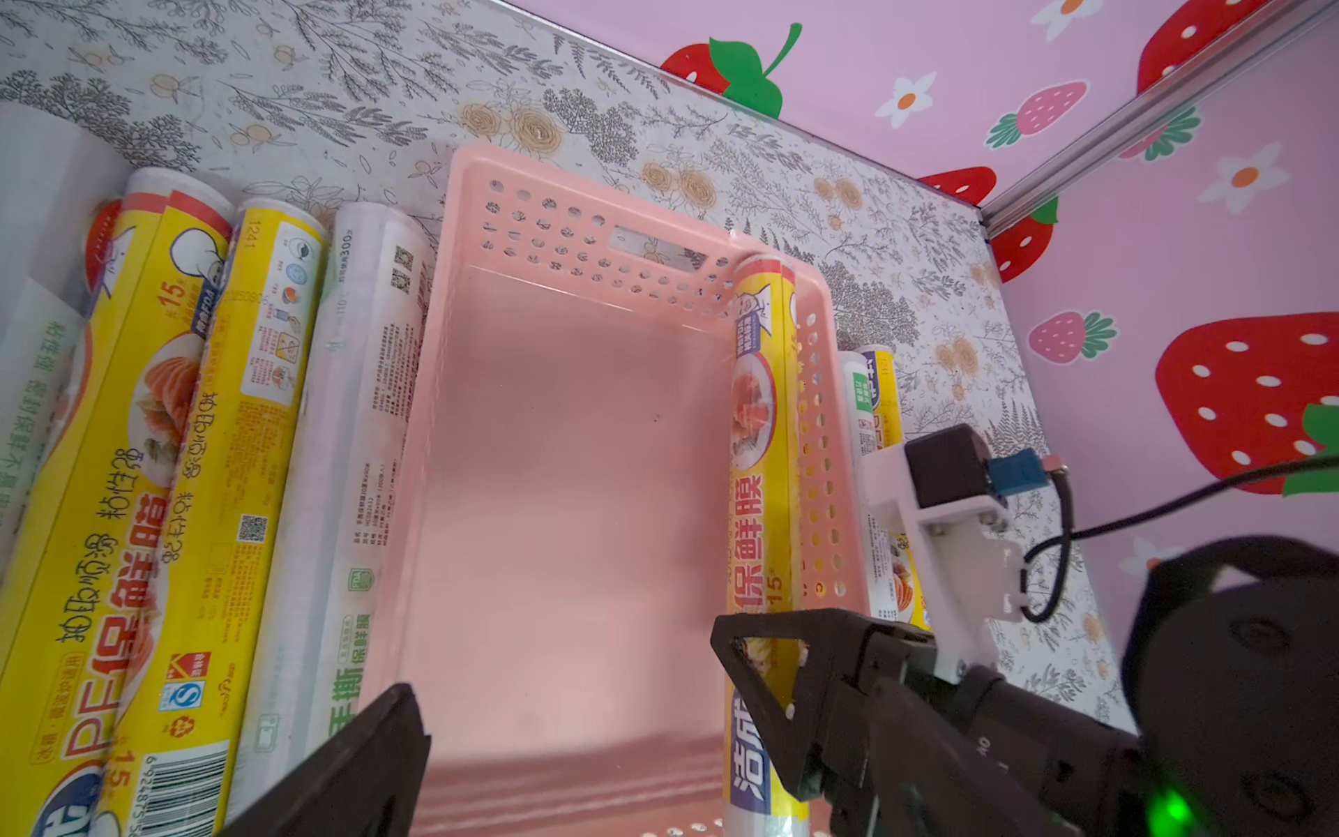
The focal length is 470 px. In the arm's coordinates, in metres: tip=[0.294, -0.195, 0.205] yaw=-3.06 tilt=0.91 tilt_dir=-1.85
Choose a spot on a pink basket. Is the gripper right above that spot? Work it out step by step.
Pink basket: pixel (551, 605)
Spot straight below the gripper: (510, 650)
Gap right in the image ~ 0.020 m
Gap up in the image ~ 0.021 m
Image right, in the arm's axes = (cos(yaw), sin(yaw)) = (cos(-3.06), sin(-3.06)) = (-0.997, -0.082)
Image up, in the arm's axes = (-sin(yaw), cos(yaw)) = (0.082, -0.997)
Move = gap right * image right + gap up * image up = 0.020 * (-0.997, -0.082) + 0.021 * (0.082, -0.997) = (-0.018, -0.023) m
Target = tip + move = (0.294, -0.195) + (-0.018, -0.023) = (0.276, -0.218) m
Distance to move = sqrt((-0.018)**2 + (-0.023)**2) = 0.029 m
Lined up (within 0.02 m)? 0.029 >= 0.02, so no
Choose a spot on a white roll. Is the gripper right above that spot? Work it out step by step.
White roll: pixel (379, 268)
Spot straight below the gripper: (510, 650)
Gap right in the image ~ -0.091 m
Gap up in the image ~ 0.172 m
Image right, in the arm's axes = (cos(yaw), sin(yaw)) = (cos(-3.06), sin(-3.06)) = (-0.997, -0.082)
Image up, in the arm's axes = (-sin(yaw), cos(yaw)) = (0.082, -0.997)
Move = gap right * image right + gap up * image up = -0.091 * (-0.997, -0.082) + 0.172 * (0.082, -0.997) = (0.105, -0.164) m
Target = tip + move = (0.294, -0.195) + (0.105, -0.164) = (0.399, -0.359) m
Distance to move = sqrt(0.105**2 + (-0.164)**2) = 0.195 m
Lined up (within 0.02 m)? 0.195 >= 0.02, so no
